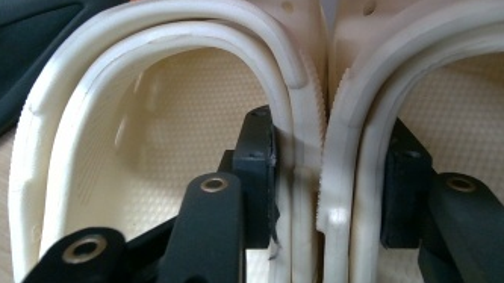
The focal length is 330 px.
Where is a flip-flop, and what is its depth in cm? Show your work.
Location: (135, 20)
Edge pixels: (27, 101), (322, 118)
Apparent span = sqrt((322 - 27)**2 + (118 - 101)**2) = 295 px
True span ~ 8.7 cm
Distance from the camera = focal length * true span / apparent span = 330 * 8.7 / 295 = 9.7 cm
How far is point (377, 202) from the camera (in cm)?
7.9
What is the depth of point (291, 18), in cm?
13.5
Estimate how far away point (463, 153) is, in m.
0.119
